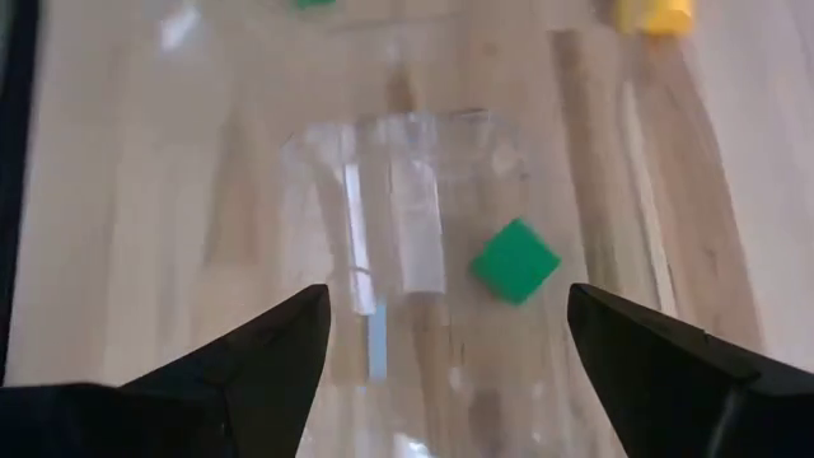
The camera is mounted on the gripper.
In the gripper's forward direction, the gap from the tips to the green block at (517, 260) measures 7.8 cm.
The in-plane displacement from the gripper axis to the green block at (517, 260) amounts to 3.6 cm right and 2.4 cm down.
